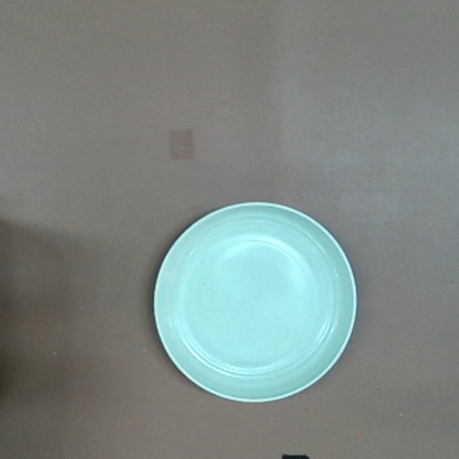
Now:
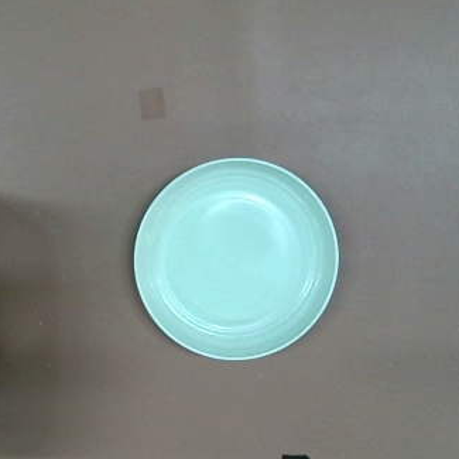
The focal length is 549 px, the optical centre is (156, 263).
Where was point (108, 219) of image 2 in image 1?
[130, 254]
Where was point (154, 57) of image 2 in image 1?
[186, 99]
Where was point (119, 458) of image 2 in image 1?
out of view
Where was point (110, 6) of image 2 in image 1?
[146, 48]
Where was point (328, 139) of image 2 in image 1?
[350, 189]
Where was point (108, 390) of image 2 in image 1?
[118, 424]
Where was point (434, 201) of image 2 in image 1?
[451, 255]
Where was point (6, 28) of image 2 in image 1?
[43, 63]
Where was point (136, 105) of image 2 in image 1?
[165, 144]
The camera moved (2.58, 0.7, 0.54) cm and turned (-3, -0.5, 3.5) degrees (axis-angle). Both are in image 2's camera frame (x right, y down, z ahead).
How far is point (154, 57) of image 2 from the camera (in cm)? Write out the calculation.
In image 1: (186, 99)
Lens distortion: small
Corrected for the turn = (186, 99) rotated by (3, 0.5, -3.5) degrees = (180, 65)
Parallax in x = 180 - 154 = 26 px
Pixels from centre = 180 - 156 = 24 px
Depth = (focal length · move right - pixels from centre · move ahead) / parallax = (549 · 2.58 - 24 · 0.54) / 26 = (1416.42 - 12.96) / 26 = 1403.46 / 26 = 54.0 cm
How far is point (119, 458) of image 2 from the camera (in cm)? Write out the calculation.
In image 1: out of view, so can't triangulate
Estimated depth ≈ 58.6 cm
